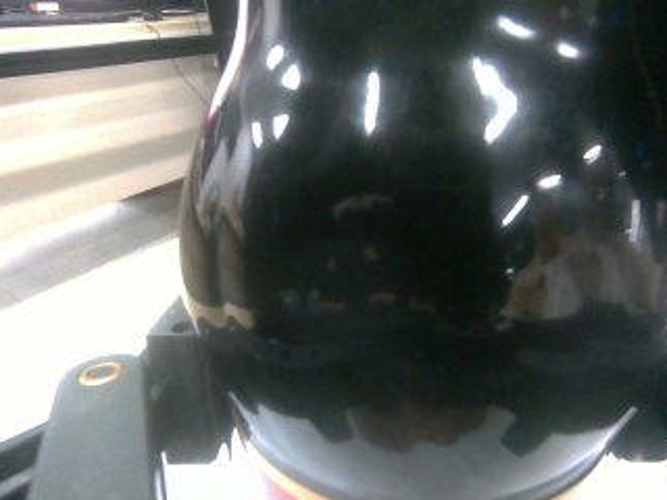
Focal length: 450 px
the depth at pixel (28, 351)? Tell me briefly.
=> Depth: 29.2 centimeters.
Report the depth value at pixel (263, 401). Tell me briefly.
=> Roughly 6.9 centimeters from the viewpoint.
distance from pixel (94, 32) to pixel (28, 351)? Tell me briefly.
=> approx 117.0 centimeters
